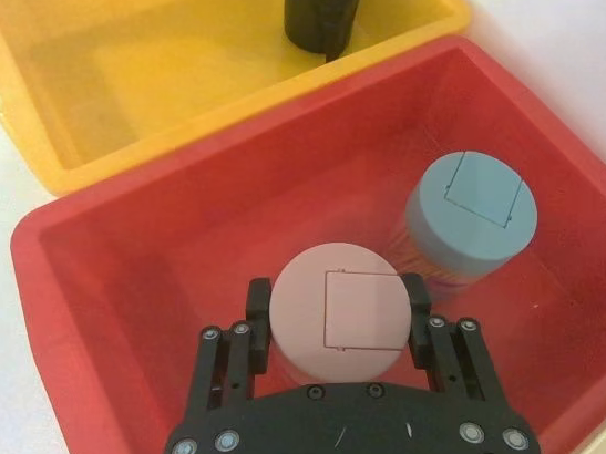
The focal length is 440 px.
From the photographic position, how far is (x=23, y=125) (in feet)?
0.621

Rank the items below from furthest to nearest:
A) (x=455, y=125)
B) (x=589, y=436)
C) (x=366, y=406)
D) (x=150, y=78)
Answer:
(x=150, y=78) > (x=455, y=125) > (x=589, y=436) > (x=366, y=406)

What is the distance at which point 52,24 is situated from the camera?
0.936 feet

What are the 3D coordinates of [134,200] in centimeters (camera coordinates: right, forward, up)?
(-7.0, 18.4, 1.1)

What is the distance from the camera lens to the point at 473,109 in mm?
235

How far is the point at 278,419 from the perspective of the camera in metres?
0.110

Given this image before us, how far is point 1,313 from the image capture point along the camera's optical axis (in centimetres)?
22.6

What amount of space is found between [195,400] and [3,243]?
17.8 cm

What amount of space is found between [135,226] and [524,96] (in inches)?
7.87

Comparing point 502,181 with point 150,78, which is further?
point 150,78

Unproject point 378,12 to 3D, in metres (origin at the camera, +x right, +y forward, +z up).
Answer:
(0.051, 0.287, 0.145)

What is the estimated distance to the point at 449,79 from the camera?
23.9cm

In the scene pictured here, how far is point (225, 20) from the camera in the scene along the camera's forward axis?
0.313 metres

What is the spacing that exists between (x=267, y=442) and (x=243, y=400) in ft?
0.074

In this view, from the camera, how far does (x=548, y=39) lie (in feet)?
0.710

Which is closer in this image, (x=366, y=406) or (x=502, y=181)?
(x=366, y=406)

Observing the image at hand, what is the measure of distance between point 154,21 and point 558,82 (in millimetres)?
266

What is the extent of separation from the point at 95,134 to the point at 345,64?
161 mm

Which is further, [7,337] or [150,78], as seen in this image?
[150,78]

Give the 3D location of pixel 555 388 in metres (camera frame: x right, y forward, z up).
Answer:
(0.106, 0.179, -0.068)

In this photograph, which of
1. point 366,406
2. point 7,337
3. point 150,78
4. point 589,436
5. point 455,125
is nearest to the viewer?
point 366,406

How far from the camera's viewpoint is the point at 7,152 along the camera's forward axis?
262mm
